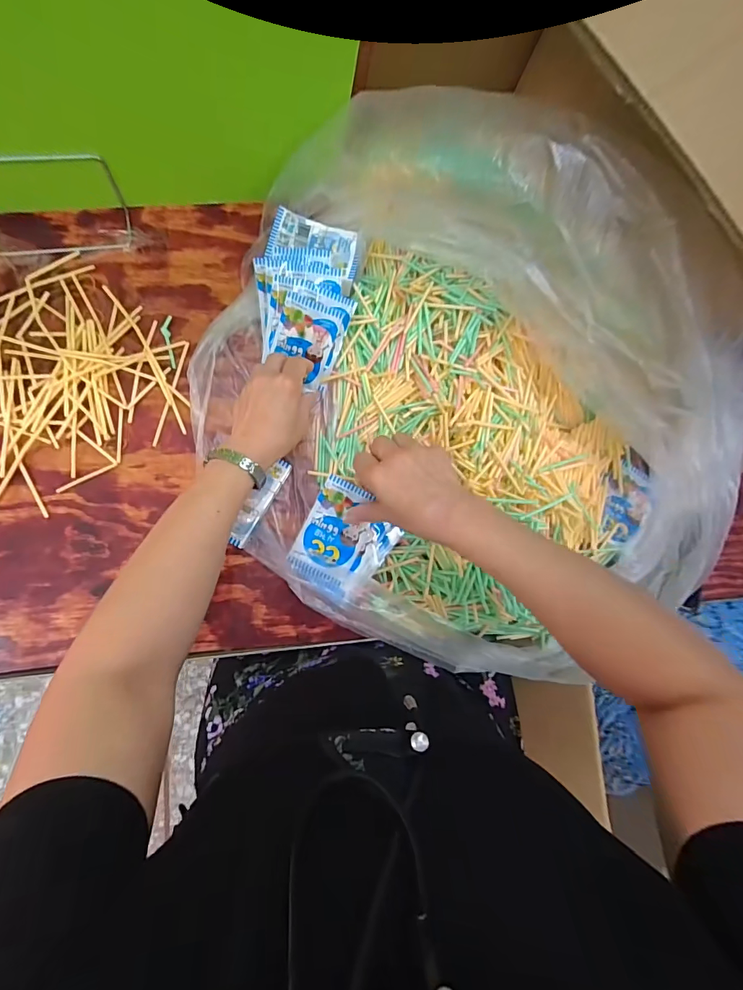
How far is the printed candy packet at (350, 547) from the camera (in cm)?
45.3
